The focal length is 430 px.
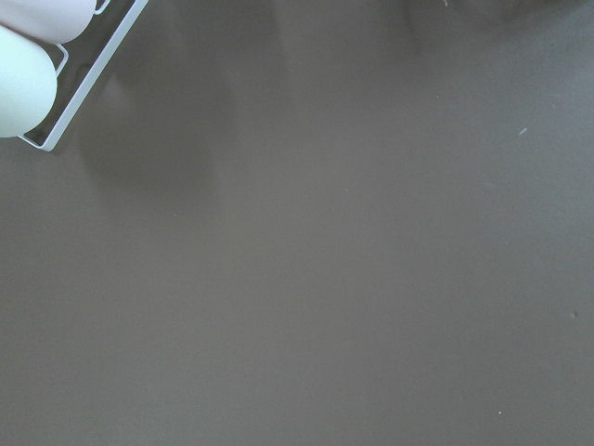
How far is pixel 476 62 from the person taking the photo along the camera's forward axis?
1.268 ft

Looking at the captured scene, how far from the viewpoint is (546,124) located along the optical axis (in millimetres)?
384

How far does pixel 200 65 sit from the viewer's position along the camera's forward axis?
0.39 m

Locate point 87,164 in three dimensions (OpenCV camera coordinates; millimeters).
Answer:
(-189, -55, 389)

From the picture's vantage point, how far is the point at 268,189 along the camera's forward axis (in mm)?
386

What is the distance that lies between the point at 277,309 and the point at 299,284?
1.17 inches

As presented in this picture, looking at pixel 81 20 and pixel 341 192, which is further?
pixel 341 192

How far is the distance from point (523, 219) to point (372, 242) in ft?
0.45

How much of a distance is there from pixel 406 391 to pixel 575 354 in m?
0.15

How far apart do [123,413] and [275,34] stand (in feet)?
1.20

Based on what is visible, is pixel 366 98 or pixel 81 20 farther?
pixel 366 98

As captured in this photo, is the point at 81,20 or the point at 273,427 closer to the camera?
the point at 81,20

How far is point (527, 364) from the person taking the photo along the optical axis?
37.9cm

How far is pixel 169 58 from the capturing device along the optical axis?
1.280 feet

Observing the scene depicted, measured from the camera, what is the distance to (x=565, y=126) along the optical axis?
0.38 metres

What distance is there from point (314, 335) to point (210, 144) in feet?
0.64

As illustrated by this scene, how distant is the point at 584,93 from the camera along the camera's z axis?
0.39 meters

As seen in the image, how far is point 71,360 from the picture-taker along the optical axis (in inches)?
15.13

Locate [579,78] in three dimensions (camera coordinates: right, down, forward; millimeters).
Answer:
(253, -132, 385)

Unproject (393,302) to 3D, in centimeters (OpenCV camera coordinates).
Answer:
(8.5, 6.8, 38.2)

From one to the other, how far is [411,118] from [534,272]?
174 mm
